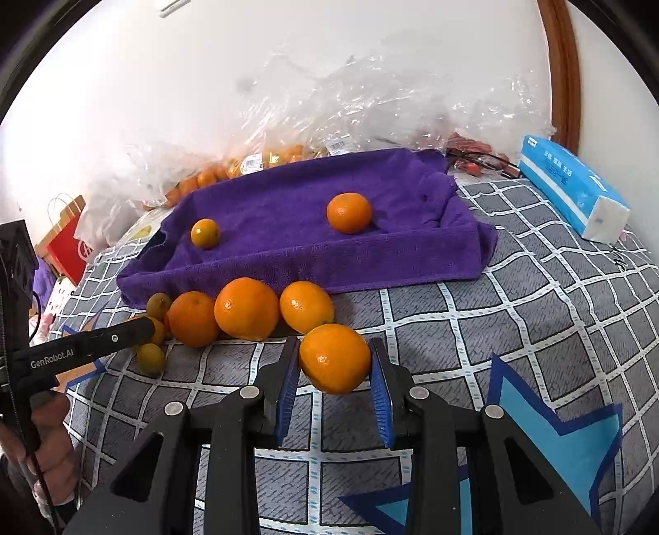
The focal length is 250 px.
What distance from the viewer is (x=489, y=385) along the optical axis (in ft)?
0.359

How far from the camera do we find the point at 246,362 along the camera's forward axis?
0.494 ft

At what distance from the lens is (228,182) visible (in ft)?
1.071

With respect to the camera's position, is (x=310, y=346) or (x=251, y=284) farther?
(x=251, y=284)

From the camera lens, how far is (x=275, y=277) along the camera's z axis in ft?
0.573

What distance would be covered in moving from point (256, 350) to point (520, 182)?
351 mm

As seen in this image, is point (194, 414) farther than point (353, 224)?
No

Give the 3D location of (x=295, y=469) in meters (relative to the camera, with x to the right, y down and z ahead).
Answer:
(-0.019, 0.090, 0.095)

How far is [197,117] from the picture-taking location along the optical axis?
1.355 ft

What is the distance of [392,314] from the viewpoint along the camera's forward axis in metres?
0.159

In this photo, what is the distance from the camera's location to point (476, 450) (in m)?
0.054

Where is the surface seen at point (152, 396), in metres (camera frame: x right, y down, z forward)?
(-0.131, 0.084, 0.133)

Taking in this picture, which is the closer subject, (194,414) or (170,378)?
(194,414)

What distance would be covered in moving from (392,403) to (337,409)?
5.6 centimetres

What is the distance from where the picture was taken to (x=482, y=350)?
0.126m

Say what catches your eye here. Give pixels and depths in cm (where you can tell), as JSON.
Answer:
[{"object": "grey checked bedspread", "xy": [535, 288], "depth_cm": 13.8}, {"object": "purple towel", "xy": [288, 247]}, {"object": "tissue pack", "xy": [573, 184]}, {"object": "checked cloth", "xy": [514, 313], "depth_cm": 13.4}, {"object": "orange", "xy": [335, 357], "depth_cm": 10.1}]

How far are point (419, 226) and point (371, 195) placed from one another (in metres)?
0.085

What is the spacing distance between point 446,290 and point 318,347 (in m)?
0.104
